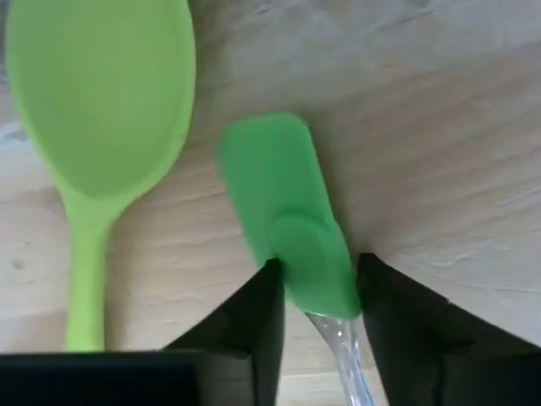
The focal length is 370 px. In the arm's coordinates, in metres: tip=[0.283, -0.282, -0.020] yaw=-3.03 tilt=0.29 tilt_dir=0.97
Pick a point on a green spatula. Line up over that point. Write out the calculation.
Green spatula: pixel (284, 211)
Where the gripper would land: (318, 270)
Offset right in the image ≈ -0.009 m
Offset up in the image ≈ 0.024 m
Image right, in the arm's axes = (cos(yaw), sin(yaw)) = (cos(-3.03), sin(-3.03)) = (-0.994, -0.111)
Image up, in the arm's axes = (-sin(yaw), cos(yaw)) = (0.111, -0.994)
Move = offset right × image right + offset up × image up = -0.009 × (-0.994, -0.111) + 0.024 × (0.111, -0.994) = (0.012, -0.023) m
Target = tip + move = (0.283, -0.282) + (0.012, -0.023) = (0.295, -0.305) m
Length of the move = √(0.012² + (-0.023)²) = 0.026 m
Lined up already (within 0.02 m)? 0.026 ≥ 0.02, so no
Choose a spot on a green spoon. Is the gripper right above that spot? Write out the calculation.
Green spoon: pixel (99, 107)
Where the gripper would land: (318, 270)
Offset right in the image ≈ -0.059 m
Offset up in the image ≈ 0.047 m
Image right, in the arm's axes = (cos(yaw), sin(yaw)) = (cos(-3.03), sin(-3.03)) = (-0.994, -0.111)
Image up, in the arm's axes = (-sin(yaw), cos(yaw)) = (0.111, -0.994)
Move = offset right × image right + offset up × image up = -0.059 × (-0.994, -0.111) + 0.047 × (0.111, -0.994) = (0.064, -0.040) m
Target = tip + move = (0.283, -0.282) + (0.064, -0.040) = (0.347, -0.322) m
Length of the move = √(0.064² + (-0.040)²) = 0.075 m
Lined up (within 0.02 m)? 0.075 ≥ 0.02, so no
